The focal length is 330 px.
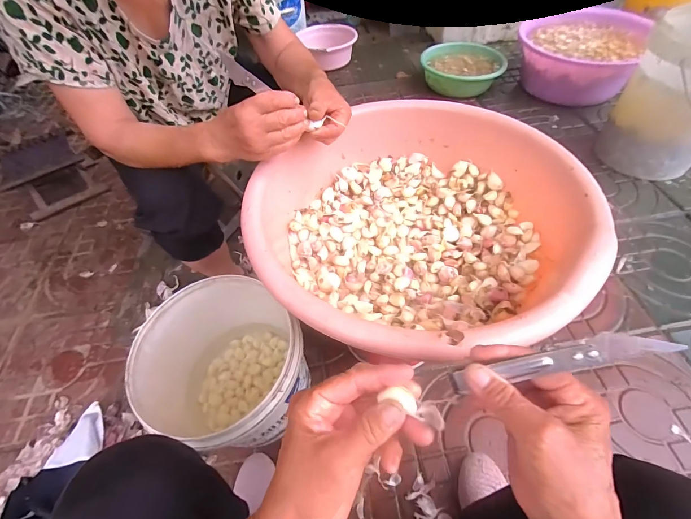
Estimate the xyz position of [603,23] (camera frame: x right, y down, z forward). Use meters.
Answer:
(1.033, -0.943, 1.304)

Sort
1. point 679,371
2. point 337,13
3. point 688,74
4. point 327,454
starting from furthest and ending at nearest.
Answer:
point 337,13
point 688,74
point 679,371
point 327,454

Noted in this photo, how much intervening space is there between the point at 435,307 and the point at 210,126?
39.5 centimetres

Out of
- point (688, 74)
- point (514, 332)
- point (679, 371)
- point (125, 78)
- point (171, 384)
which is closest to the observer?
point (514, 332)

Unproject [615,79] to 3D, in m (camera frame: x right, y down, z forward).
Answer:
(0.942, -0.628, 1.139)

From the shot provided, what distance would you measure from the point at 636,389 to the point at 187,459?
83.3 cm

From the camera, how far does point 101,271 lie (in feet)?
3.028

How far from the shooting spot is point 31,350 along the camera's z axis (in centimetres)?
78.7

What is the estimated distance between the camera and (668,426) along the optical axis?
63.4cm

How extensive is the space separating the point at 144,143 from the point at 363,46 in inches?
62.81

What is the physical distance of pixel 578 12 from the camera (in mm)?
1352

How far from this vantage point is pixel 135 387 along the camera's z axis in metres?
0.512

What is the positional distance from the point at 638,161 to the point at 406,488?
111.7cm

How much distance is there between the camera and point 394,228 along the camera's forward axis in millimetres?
563

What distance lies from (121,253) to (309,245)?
2.450 ft

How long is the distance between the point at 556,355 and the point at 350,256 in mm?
364

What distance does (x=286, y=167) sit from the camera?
51.8 centimetres

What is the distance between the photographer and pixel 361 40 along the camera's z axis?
1722 mm

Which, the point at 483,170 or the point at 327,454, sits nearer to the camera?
the point at 327,454

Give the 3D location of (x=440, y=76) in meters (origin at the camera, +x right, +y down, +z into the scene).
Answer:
(0.380, -0.729, 1.301)

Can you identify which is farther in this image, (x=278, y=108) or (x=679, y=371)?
(x=679, y=371)

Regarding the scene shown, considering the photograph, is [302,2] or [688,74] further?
[302,2]

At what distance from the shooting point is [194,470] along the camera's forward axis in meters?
0.293
